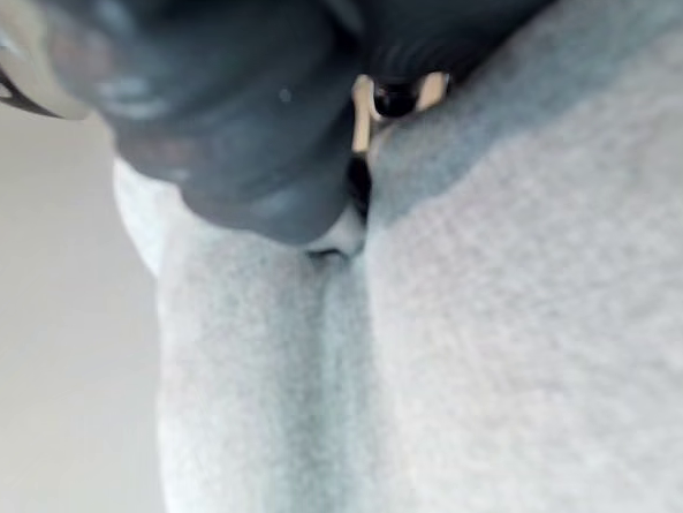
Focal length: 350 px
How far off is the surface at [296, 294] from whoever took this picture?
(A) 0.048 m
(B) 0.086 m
(B) 0.086 m
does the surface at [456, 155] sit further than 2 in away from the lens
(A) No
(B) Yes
(B) Yes
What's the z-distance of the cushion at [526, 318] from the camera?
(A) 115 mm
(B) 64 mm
(B) 64 mm
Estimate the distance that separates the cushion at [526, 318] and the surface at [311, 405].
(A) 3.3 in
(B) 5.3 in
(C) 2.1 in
(C) 2.1 in
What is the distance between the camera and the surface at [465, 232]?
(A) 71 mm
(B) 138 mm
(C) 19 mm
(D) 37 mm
(A) 71 mm
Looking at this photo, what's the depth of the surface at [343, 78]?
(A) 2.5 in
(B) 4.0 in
(A) 2.5 in
